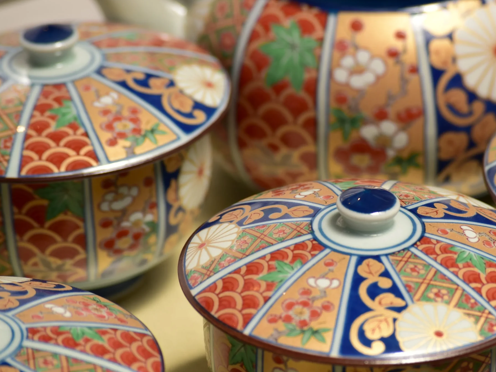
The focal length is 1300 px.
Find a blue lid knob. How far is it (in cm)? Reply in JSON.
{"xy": [368, 208], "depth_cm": 38.9}
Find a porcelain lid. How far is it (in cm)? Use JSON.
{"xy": [365, 274], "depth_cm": 38.2}
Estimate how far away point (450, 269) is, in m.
0.386
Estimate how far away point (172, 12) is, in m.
0.550
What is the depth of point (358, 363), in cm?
36.0
